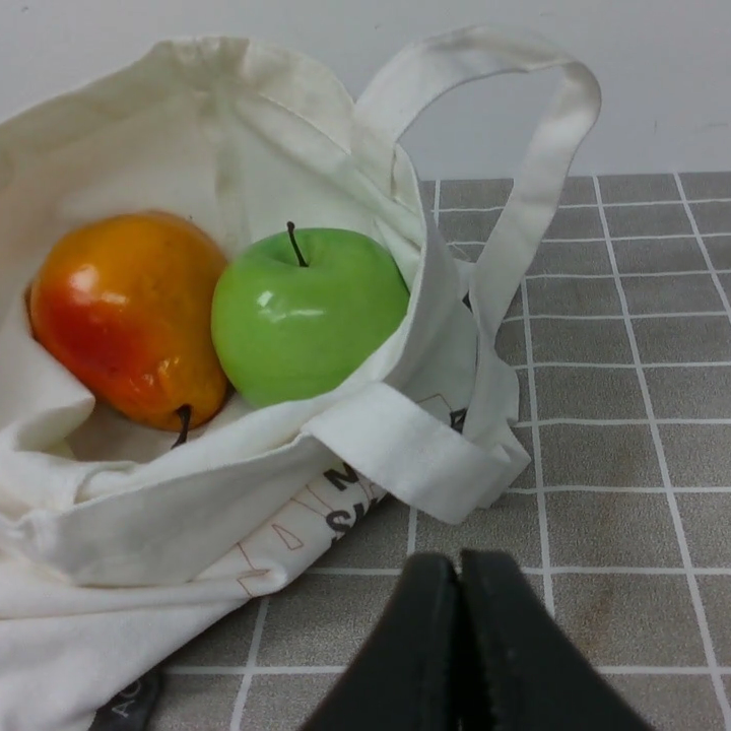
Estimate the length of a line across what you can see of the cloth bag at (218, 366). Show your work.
Real size ≈ 19.5 cm
Edges: (66, 92), (322, 553)
Apparent size = √((322 - 66)² + (553 - 92)²) = 527 px
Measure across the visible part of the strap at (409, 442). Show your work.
Real size ≈ 2.5 cm
Edges: (383, 487), (427, 413)
Apparent size = √((427 - 383)² + (487 - 413)²) = 86 px
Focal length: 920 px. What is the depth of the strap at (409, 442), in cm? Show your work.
Depth = focal length · real size / apparent size = 920 · 2.5 / 86 = 26.7 cm
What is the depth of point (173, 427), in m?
0.380
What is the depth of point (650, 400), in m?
0.396
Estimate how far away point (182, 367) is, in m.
0.366
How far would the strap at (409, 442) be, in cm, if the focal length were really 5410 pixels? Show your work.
Depth = focal length · real size / apparent size = 5410 · 2.5 / 86 = 157.3 cm
